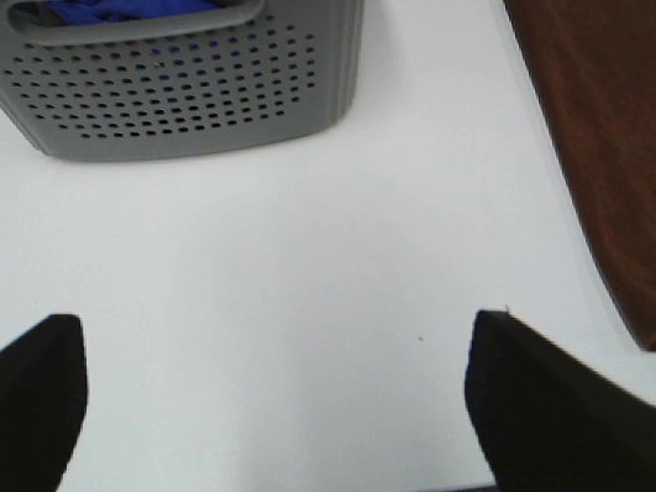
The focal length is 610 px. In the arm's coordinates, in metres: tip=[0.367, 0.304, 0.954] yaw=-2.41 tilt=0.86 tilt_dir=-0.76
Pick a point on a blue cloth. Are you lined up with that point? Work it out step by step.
Blue cloth: at (125, 9)
Going straight down, the gripper lands at: (303, 461)
Gap right in the picture ~ -0.082 m
Gap up in the picture ~ 0.196 m
Picture right, in the arm's axes = (cos(yaw), sin(yaw)) = (cos(-2.41), sin(-2.41)) = (-0.744, -0.668)
Picture up, in the arm's axes = (-sin(yaw), cos(yaw)) = (0.668, -0.744)
Move = gap right * picture right + gap up * picture up = -0.082 * (-0.744, -0.668) + 0.196 * (0.668, -0.744) = (0.192, -0.091) m
Target = tip + move = (0.367, 0.304) + (0.192, -0.091) = (0.559, 0.213) m
Distance to move = sqrt(0.192**2 + (-0.091)**2) = 0.212 m
Lined up (within 0.02 m)? 0.212 >= 0.02, so no
